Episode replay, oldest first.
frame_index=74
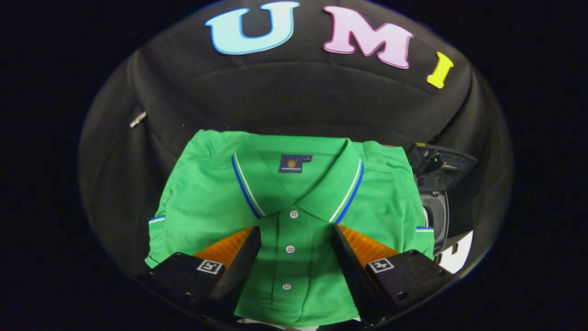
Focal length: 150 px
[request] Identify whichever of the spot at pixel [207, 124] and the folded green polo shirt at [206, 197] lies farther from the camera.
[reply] The spot at pixel [207, 124]
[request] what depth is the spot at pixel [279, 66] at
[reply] Approx. 420 millimeters
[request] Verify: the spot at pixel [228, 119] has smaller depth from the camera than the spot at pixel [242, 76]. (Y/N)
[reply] N
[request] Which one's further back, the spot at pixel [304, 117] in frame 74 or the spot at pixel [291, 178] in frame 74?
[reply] The spot at pixel [304, 117] in frame 74
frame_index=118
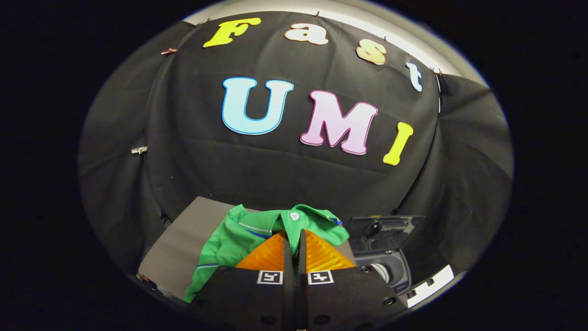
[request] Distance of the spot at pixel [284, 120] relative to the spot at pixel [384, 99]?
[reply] Approx. 553 millimeters
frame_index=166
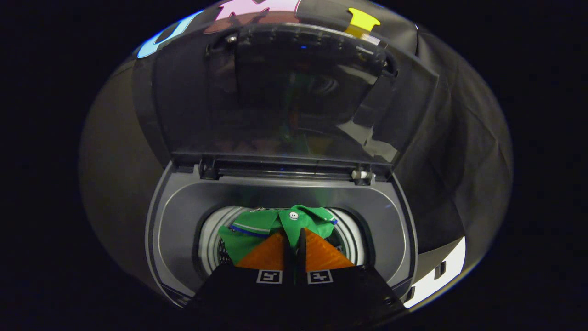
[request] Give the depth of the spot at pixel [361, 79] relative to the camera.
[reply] Approx. 163 millimeters
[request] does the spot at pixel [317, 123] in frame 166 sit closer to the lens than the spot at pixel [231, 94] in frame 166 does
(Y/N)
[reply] N
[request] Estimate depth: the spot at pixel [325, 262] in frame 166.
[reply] Approx. 79 millimeters
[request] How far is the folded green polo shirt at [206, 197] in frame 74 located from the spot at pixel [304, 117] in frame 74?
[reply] Approx. 617 millimeters
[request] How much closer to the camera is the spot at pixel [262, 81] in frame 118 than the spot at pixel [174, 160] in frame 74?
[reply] 103 millimeters
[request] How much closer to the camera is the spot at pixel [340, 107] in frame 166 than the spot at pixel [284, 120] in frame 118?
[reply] 433 millimeters
